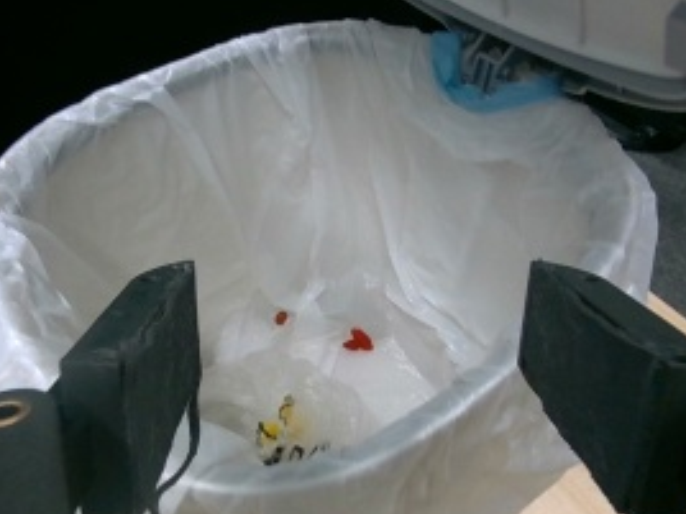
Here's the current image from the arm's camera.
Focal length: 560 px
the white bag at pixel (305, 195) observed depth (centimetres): 31.7
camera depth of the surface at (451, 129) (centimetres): 22.9
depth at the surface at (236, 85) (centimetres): 25.2
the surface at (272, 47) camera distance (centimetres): 25.0
